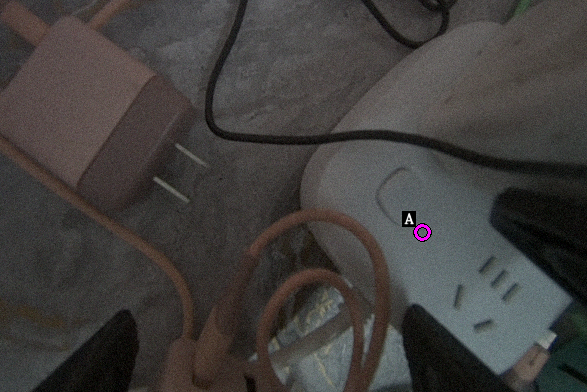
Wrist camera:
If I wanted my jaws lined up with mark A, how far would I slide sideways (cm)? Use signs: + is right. 5.1
